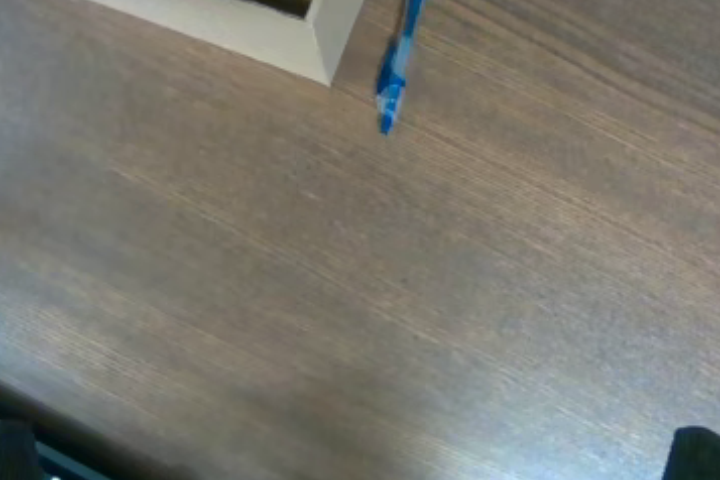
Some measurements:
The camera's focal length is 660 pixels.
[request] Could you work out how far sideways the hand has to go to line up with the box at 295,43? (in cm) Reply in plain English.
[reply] The off-center distance of the box at 295,43 from the gripper centerline is 3.2 cm to the left.
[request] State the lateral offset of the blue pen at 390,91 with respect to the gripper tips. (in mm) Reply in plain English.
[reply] Taken left-right from the claw, the blue pen at 390,91 is located 18 mm to the right.
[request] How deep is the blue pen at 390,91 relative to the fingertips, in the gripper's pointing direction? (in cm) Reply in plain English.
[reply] Looking down the gripper's axis, the fingertips are behind the blue pen at 390,91 by 30.4 cm.
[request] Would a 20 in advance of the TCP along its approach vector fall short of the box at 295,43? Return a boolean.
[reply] false
